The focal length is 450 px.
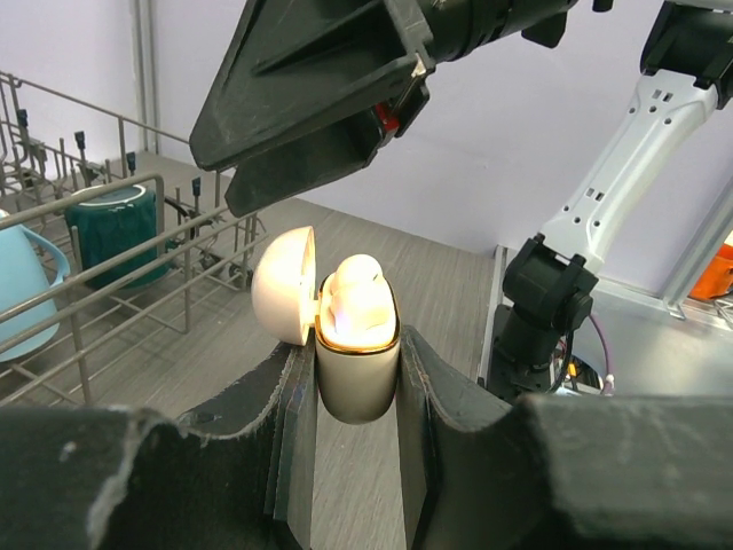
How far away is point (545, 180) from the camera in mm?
733

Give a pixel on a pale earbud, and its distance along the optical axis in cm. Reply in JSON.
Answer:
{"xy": [356, 277], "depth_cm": 11.6}

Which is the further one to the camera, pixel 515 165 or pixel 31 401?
pixel 515 165

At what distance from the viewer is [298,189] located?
23.6cm

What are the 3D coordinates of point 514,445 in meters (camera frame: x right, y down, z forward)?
(0.012, 0.014, 0.038)

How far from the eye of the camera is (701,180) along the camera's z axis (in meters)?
0.662

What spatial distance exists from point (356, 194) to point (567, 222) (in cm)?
44.2

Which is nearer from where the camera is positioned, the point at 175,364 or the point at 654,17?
the point at 175,364

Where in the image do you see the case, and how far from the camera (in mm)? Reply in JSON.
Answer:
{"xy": [356, 372], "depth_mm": 112}

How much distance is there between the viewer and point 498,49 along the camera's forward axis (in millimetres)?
661

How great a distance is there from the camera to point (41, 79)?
67.5 cm

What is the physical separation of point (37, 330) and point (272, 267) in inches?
9.52

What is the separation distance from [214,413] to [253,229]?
18.42 inches

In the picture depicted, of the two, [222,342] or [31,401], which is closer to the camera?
[31,401]

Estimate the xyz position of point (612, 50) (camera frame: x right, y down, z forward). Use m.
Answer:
(0.346, -0.320, 0.629)

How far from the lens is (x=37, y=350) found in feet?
1.303

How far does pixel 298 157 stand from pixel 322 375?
0.487 feet

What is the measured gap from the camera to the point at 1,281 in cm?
32.5

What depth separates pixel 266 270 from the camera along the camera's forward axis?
0.108m
